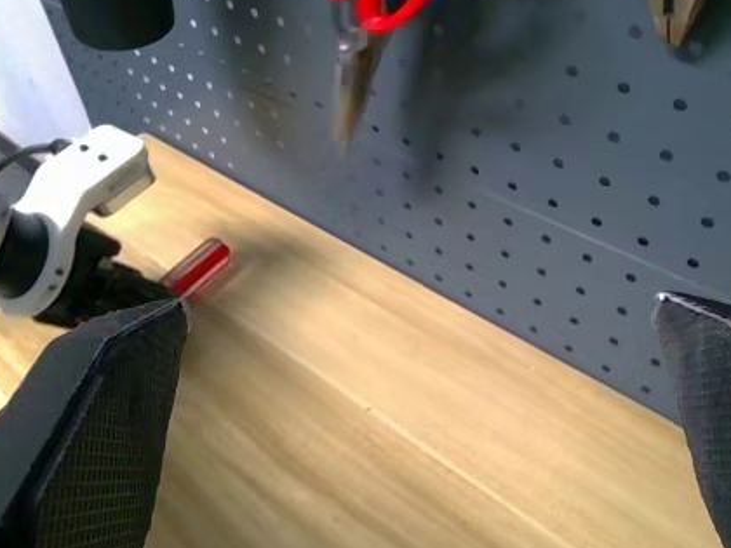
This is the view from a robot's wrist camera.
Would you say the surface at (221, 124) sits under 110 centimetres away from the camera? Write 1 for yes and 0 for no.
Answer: 1
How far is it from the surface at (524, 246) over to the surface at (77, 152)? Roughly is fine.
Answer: I get 27 centimetres.
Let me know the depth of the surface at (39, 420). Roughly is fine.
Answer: 7 centimetres, roughly.
